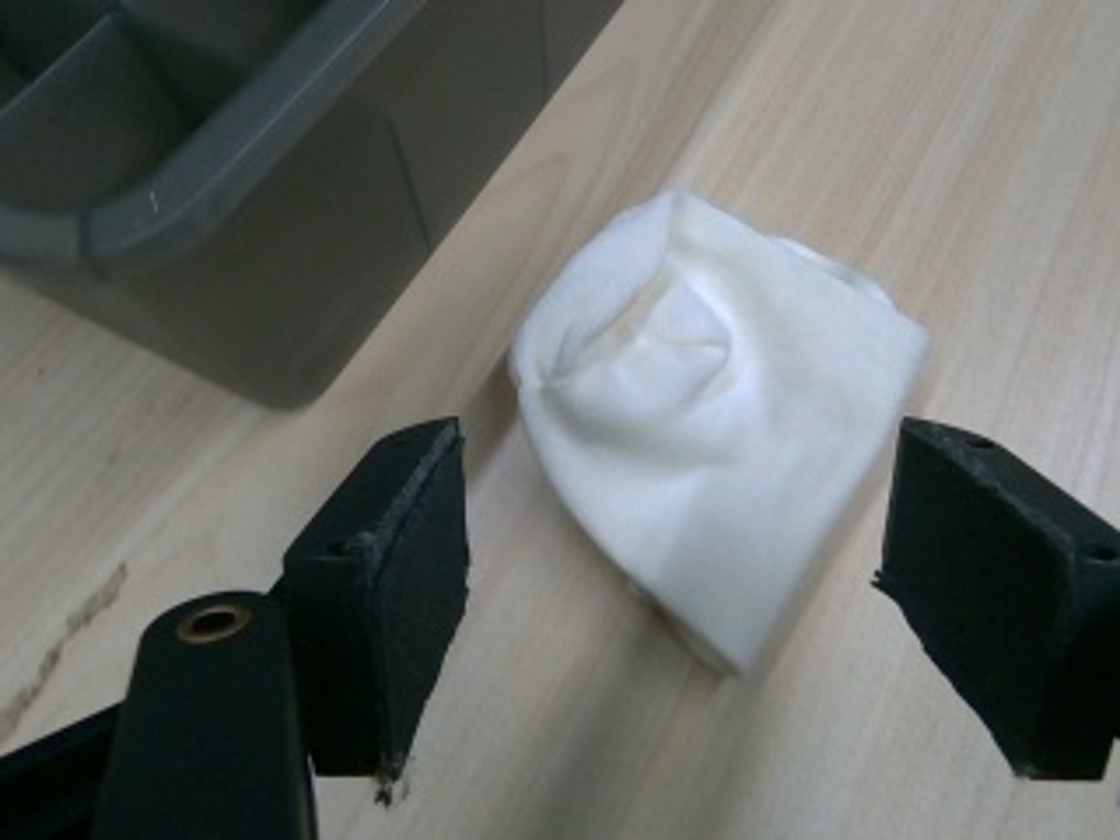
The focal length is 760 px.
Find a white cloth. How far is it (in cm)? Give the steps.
Position in the image: (719, 358)
Edges: (531, 319), (849, 503)
Size in pixels = sqrt((849 - 531)^2 + (503 - 319)^2) = 367 px
True size ≈ 7.8 cm
Depth = focal length * true size / size in pixels = 760 * 7.8 / 367 = 16.2 cm
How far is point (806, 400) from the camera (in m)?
0.165
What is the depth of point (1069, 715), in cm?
7.1
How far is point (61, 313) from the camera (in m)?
0.196
